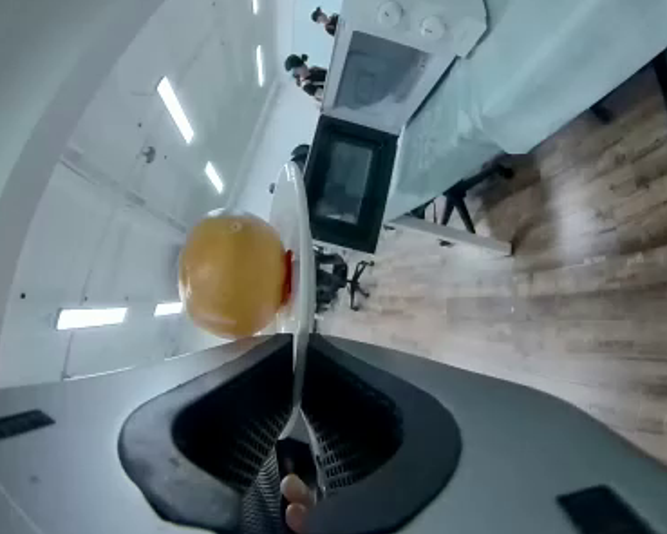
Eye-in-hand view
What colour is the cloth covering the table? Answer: Pale blue-green
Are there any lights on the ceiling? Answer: Yes, several bright ones.
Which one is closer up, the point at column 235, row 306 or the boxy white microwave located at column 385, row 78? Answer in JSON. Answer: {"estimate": "point at column 235, row 306"}
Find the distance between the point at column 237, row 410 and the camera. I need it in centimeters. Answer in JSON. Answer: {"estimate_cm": 8.2}
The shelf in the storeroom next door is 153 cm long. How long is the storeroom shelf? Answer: The storeroom shelf is 153 cm long.
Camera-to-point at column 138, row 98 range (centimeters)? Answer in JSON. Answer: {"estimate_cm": 230.8}
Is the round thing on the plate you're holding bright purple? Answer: No, it's yellow-orange.
